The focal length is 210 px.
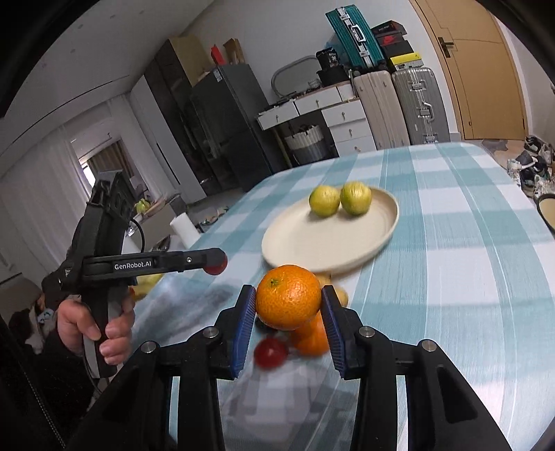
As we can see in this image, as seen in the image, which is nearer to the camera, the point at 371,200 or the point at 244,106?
the point at 371,200

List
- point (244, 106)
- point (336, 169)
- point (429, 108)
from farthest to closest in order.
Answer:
point (244, 106), point (429, 108), point (336, 169)

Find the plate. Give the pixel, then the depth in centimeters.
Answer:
[330, 239], 28.5 centimeters

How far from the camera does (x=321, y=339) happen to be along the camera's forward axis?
0.494 feet

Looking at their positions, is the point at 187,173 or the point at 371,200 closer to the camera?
the point at 371,200

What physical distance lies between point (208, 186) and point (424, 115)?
8.925ft

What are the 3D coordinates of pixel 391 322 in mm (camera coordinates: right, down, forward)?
(90, 70, 158)

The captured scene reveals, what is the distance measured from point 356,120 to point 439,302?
1.69m

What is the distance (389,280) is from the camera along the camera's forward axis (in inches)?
7.68

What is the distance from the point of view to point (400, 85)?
1.07m

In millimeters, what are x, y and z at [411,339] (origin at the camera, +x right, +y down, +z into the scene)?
(99, 79, 137)

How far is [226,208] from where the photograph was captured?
2133 mm

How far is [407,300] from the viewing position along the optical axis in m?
0.17

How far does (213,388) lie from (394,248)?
23.0 cm

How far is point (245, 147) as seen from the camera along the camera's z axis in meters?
2.01

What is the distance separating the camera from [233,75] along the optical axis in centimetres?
160.9

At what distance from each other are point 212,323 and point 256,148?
200.4 centimetres

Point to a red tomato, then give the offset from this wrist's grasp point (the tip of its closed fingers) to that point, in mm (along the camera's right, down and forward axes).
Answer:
[271,352], offset (-15, 56, 29)

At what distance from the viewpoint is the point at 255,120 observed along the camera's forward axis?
187.6 centimetres
